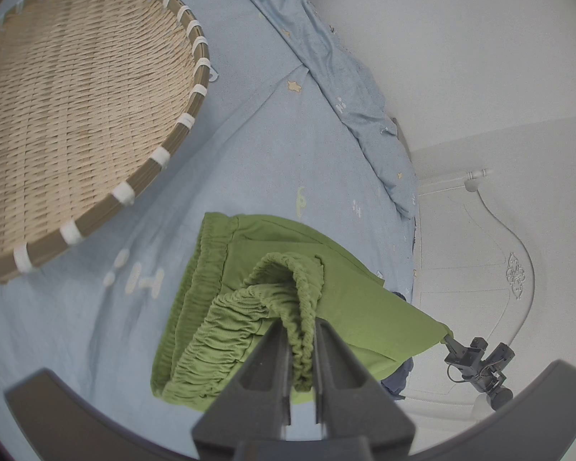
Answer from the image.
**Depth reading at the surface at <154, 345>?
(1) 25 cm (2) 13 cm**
(2)

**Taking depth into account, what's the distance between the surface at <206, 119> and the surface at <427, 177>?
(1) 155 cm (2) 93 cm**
(1)

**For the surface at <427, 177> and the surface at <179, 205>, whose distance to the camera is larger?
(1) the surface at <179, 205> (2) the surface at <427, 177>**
(2)

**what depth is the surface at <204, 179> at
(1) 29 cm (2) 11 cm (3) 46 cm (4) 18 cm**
(4)

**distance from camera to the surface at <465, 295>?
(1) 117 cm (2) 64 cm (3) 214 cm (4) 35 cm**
(2)

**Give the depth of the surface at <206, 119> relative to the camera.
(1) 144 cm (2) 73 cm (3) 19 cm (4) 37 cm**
(3)

